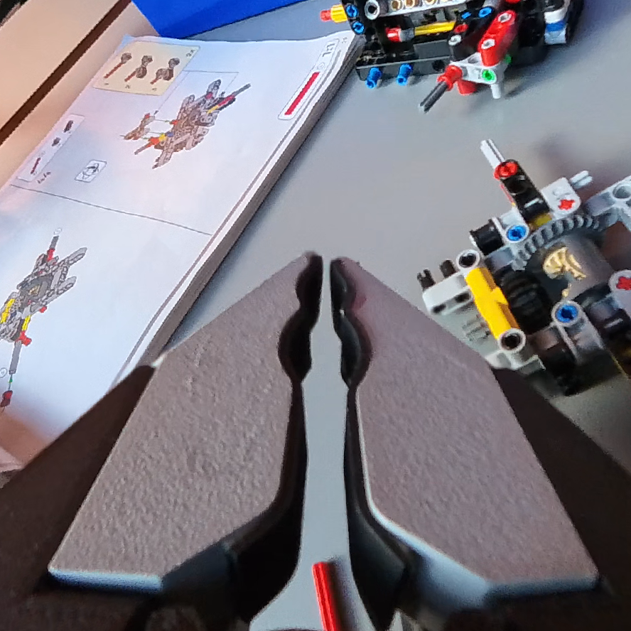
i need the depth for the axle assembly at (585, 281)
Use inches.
It's about 6.1 inches away.
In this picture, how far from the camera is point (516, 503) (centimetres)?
It's 7.2 centimetres away.
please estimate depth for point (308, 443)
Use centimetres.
19.0 centimetres.
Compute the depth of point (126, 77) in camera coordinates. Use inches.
Depth: 14.6 inches.
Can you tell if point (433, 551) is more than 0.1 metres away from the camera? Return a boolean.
False
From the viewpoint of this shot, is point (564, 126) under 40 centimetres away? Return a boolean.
True
